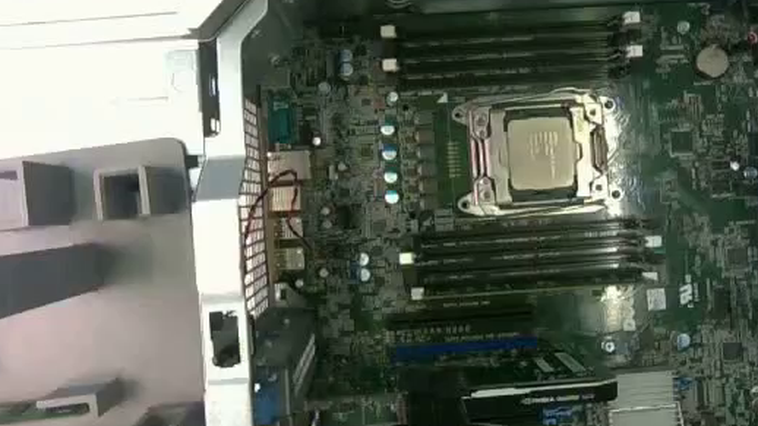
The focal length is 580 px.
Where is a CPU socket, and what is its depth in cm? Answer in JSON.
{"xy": [537, 145], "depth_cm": 35.3}
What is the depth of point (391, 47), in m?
0.347
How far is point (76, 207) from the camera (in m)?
0.365
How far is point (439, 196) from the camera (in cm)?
35.7
